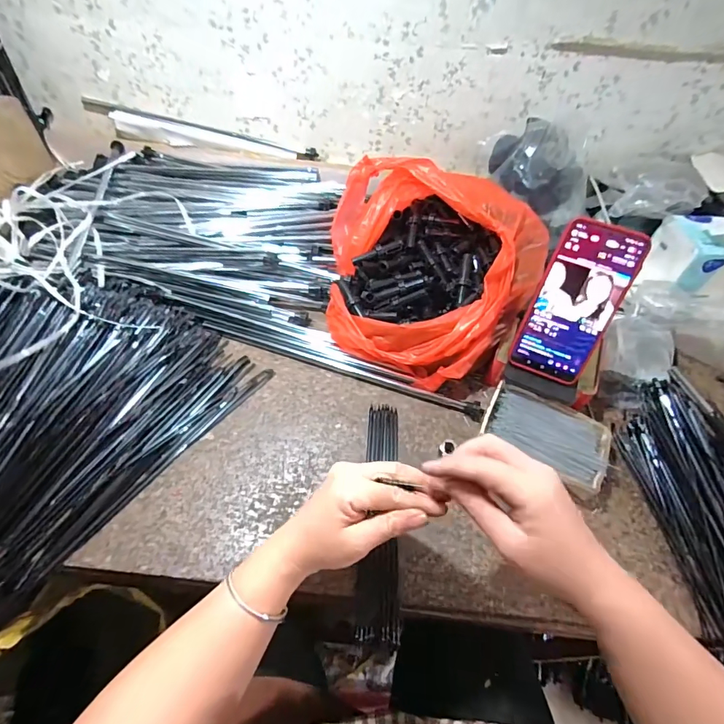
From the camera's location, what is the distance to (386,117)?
671 mm

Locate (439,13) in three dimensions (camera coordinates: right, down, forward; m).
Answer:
(0.103, -0.466, 0.557)

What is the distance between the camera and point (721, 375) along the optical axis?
21.97 inches

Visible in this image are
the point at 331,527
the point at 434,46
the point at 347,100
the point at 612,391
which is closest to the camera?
the point at 331,527

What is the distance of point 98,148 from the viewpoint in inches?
29.46

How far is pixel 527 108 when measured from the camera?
645 millimetres

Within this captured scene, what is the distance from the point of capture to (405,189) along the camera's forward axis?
549mm

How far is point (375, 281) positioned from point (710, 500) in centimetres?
43.0

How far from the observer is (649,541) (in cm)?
42.6

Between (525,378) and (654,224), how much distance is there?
1.232 ft

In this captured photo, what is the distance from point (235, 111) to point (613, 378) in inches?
27.27

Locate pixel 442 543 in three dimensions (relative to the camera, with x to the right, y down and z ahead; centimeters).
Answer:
(8.0, 18.0, 41.2)

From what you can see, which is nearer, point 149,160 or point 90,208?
point 90,208

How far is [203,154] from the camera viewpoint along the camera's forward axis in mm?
712

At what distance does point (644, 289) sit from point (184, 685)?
65.3cm

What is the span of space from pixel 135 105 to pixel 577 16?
2.191ft

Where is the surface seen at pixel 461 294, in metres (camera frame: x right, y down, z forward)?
(0.122, -0.082, 0.510)

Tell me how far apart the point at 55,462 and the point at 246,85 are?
593 millimetres

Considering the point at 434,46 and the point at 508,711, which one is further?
the point at 434,46

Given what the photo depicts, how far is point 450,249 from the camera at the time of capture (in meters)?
0.564

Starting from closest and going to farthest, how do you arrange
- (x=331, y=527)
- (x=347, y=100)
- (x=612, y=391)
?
(x=331, y=527) → (x=612, y=391) → (x=347, y=100)

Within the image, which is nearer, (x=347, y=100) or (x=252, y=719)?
(x=252, y=719)

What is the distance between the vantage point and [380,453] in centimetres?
46.1
